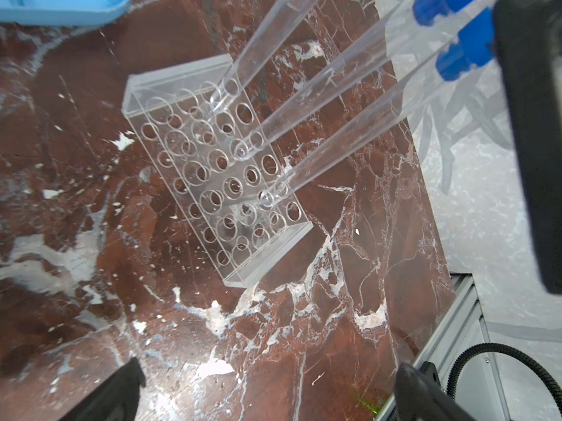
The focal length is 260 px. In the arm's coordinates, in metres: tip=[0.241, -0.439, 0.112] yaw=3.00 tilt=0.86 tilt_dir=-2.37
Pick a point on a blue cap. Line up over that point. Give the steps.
Blue cap: pixel (469, 52)
Going straight down, the gripper lands at: (175, 336)
Gap right in the image ≈ 0.051 m
Gap up in the image ≈ 0.111 m
Image right, in the arm's axes = (cos(yaw), sin(yaw)) = (cos(3.00), sin(3.00)) = (-0.990, 0.141)
Image up, in the arm's axes = (-sin(yaw), cos(yaw)) = (-0.141, -0.990)
Move = gap right * image right + gap up * image up = 0.051 * (-0.990, 0.141) + 0.111 * (-0.141, -0.990) = (-0.066, -0.103) m
Target = tip + move = (0.241, -0.439) + (-0.066, -0.103) = (0.175, -0.542) m
Length of the move = sqrt((-0.066)^2 + (-0.103)^2) = 0.122 m
Already lined up (within 0.02 m)? 0.122 >= 0.02, so no
